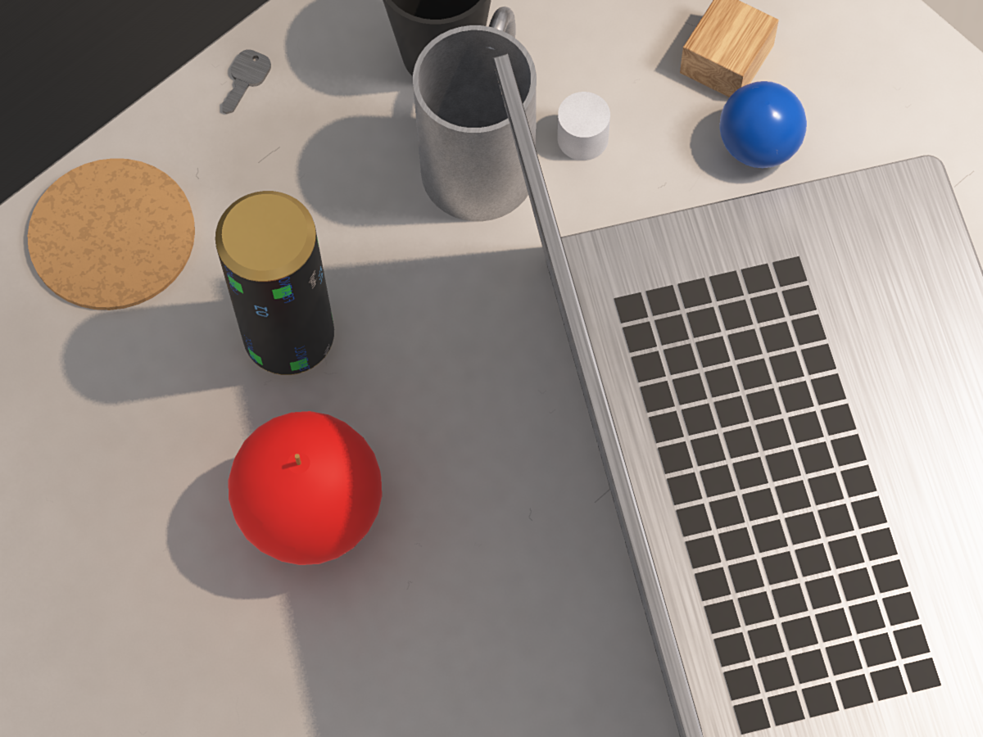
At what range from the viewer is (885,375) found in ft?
4.175

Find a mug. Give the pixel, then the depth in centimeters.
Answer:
(472,98), 132.5 centimeters

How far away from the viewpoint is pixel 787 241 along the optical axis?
1307 millimetres

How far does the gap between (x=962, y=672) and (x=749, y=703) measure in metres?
0.116

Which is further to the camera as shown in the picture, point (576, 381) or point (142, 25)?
point (142, 25)

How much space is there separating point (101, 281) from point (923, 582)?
19.71 inches

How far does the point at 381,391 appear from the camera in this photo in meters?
1.286

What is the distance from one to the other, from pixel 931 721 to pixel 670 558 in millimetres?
164

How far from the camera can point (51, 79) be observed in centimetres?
187.2

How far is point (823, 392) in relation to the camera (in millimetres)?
1268

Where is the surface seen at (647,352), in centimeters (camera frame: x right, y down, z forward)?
(8.9, -0.9, 128.0)

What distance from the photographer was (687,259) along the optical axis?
51.30 inches

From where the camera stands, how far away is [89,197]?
1333 mm

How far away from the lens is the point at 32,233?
1324 mm

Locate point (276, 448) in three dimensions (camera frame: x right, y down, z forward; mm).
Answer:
(-114, 42, 1193)

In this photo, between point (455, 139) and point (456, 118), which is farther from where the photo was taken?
point (456, 118)

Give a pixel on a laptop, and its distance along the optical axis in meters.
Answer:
[791, 444], 1.257 meters

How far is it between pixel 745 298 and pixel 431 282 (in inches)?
7.20
